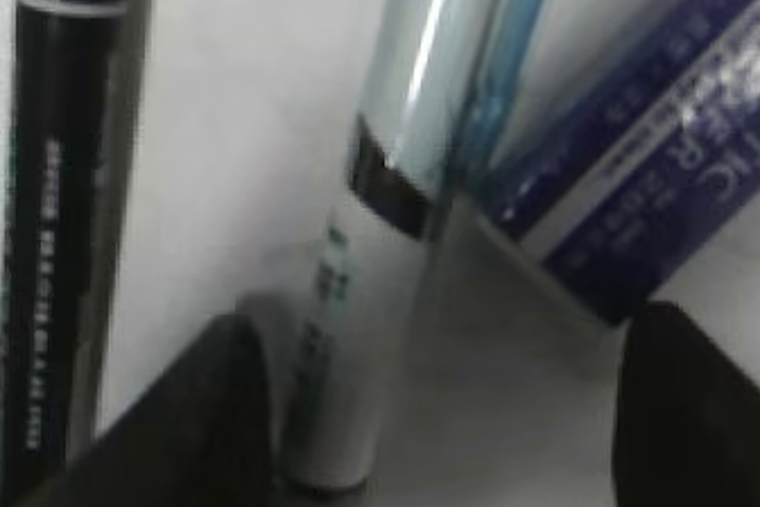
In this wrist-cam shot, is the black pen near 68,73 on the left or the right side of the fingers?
left

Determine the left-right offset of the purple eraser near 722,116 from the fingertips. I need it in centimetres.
right: 2.6

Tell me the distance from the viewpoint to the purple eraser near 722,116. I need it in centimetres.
10.3

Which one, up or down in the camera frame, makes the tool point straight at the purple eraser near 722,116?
up

